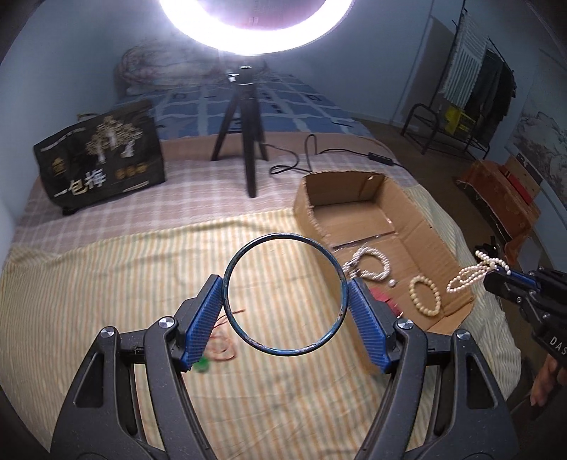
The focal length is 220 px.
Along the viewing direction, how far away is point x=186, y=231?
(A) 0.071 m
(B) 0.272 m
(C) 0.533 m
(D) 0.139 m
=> B
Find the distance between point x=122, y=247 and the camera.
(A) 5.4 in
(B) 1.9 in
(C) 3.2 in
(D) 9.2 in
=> D
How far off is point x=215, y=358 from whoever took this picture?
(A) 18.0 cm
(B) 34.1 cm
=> A
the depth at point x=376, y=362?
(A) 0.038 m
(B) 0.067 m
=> B
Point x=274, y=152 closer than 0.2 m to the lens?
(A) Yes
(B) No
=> B
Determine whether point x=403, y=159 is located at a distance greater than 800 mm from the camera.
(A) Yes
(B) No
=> A
